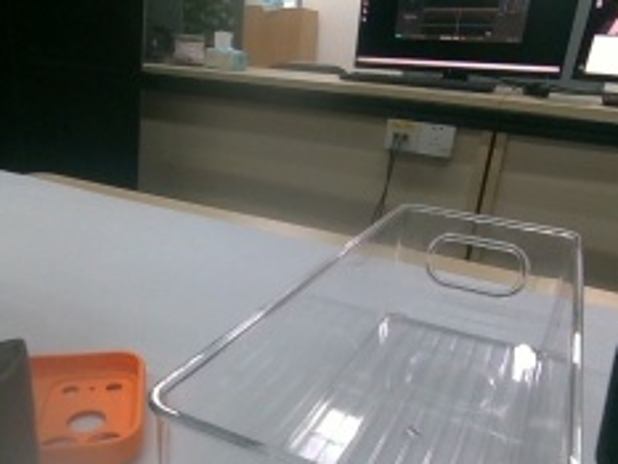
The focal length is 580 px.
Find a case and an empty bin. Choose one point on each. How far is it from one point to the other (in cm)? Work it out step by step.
Case: pixel (88, 399), depth ≈ 26.7 cm
Empty bin: pixel (393, 399), depth ≈ 28.4 cm
Gap in the image plane ≈ 14.5 cm
Depth gap = 28.4 - 26.7 = 1.7 cm
Total distance = √(gap in the image plane² + depth gap²) = √(14.5² + 1.7²) = 14.6 cm
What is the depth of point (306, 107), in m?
1.520
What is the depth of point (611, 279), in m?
1.389
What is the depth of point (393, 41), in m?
1.743
